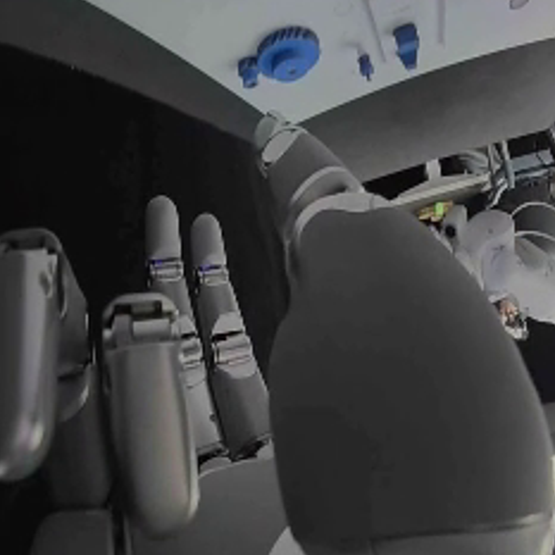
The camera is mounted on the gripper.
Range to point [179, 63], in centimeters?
26.8 cm.

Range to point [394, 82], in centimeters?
37.0 cm.

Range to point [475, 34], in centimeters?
27.2 cm.

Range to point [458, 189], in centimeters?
174.7 cm.

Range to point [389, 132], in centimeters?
55.5 cm.

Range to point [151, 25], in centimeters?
21.1 cm.

